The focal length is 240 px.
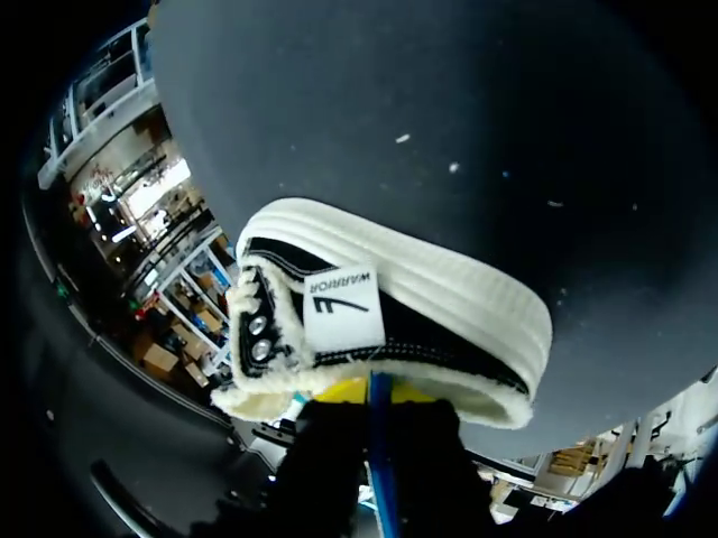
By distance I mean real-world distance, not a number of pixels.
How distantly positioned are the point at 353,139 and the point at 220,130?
16.5cm

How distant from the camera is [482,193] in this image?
0.251ft

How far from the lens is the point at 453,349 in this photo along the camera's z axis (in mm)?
83

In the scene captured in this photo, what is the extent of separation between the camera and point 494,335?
8.1 cm

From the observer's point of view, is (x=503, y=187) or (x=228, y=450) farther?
(x=228, y=450)

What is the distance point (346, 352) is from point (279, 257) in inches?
3.03

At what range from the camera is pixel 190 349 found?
2.525 meters

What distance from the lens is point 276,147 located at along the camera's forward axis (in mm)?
127

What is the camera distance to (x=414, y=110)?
6.7 centimetres

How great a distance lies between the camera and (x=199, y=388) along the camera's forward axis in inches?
121.82

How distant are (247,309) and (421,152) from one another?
0.400 ft

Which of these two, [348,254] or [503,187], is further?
[348,254]

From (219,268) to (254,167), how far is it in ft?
9.034

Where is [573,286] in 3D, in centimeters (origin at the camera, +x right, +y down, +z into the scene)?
(8.4, 0.0, 7.2)

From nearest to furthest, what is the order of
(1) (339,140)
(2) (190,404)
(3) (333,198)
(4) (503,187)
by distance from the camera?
1. (4) (503,187)
2. (1) (339,140)
3. (3) (333,198)
4. (2) (190,404)

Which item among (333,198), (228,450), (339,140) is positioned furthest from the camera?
(228,450)

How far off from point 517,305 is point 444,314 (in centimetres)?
3.3

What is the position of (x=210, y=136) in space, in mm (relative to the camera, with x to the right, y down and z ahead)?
(-175, -162, 166)

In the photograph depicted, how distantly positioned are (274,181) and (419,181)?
124 millimetres

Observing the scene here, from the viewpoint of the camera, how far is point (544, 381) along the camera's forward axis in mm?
124

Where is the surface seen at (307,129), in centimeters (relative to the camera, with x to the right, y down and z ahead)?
(-3.5, -8.4, 10.2)

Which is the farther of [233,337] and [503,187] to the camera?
[233,337]

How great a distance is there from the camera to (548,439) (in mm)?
184
